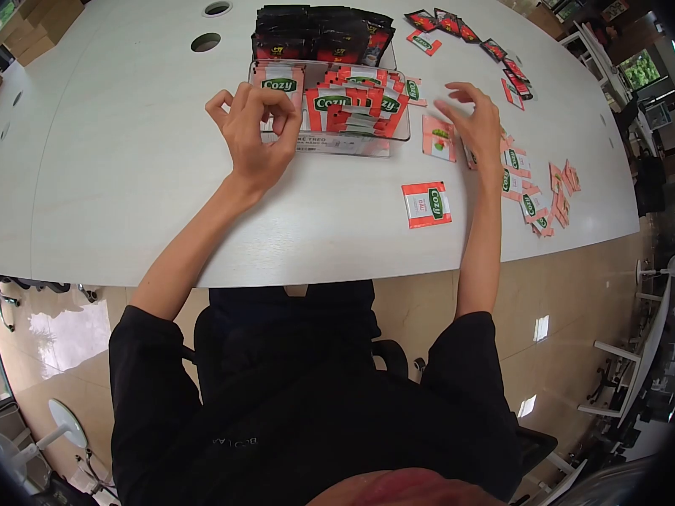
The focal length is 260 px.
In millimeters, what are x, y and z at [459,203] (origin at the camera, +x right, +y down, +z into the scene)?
(199, -77, 385)

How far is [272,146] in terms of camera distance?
237 millimetres

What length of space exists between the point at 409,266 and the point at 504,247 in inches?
8.77

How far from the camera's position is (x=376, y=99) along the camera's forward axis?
28.5 cm

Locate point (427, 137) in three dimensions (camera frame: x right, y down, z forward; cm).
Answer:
(14.9, -18.5, 37.4)

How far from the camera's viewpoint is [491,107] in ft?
0.96

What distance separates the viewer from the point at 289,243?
335 mm

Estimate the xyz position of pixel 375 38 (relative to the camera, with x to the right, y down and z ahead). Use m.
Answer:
(0.065, -0.333, 0.301)

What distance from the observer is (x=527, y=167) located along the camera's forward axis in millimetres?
414

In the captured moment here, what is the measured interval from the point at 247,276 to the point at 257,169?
0.15 m

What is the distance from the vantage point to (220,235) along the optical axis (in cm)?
28.8

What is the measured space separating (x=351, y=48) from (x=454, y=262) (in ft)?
1.15

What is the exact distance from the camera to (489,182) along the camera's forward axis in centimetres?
31.8

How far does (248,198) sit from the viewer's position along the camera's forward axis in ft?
0.91

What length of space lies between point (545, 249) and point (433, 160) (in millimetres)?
338

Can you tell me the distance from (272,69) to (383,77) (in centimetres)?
14.6

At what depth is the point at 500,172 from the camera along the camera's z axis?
321mm
